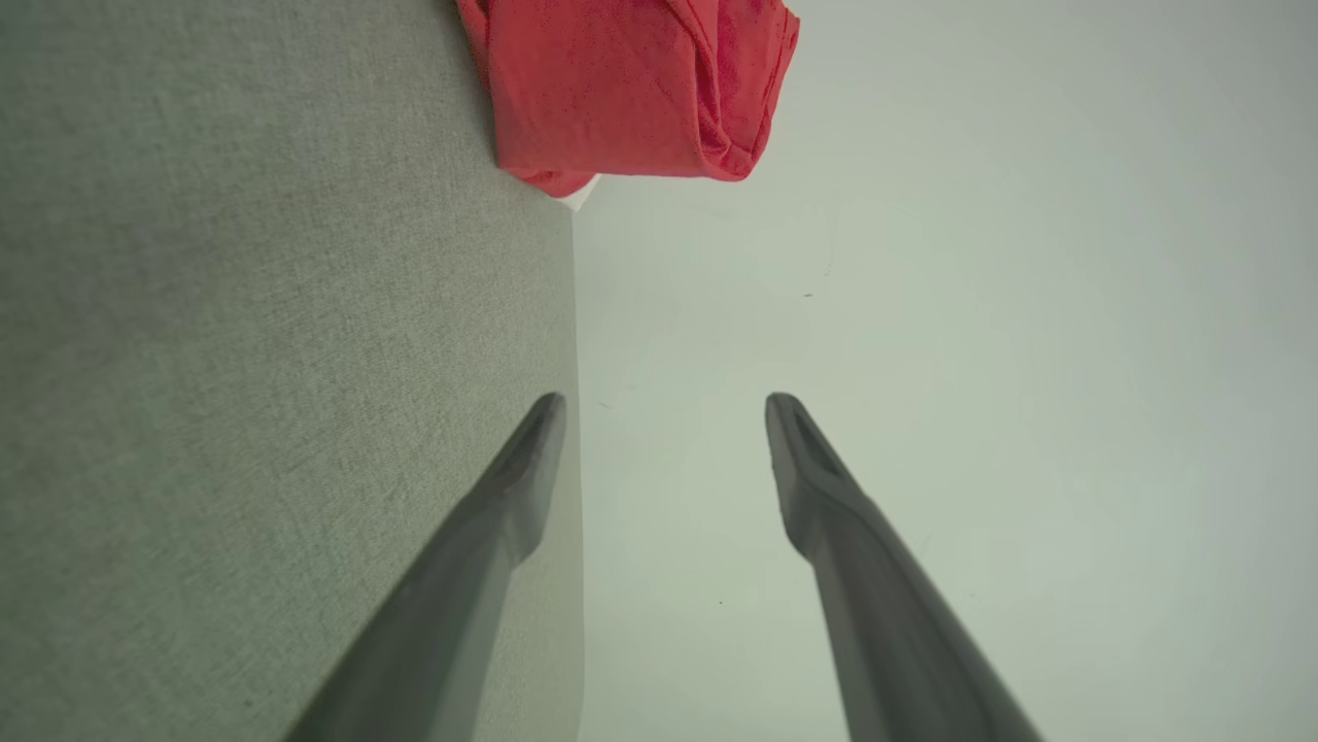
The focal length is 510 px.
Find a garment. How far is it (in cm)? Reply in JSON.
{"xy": [627, 93], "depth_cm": 18.3}
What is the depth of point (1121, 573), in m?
0.720
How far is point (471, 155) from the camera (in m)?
0.207
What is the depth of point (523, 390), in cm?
29.2
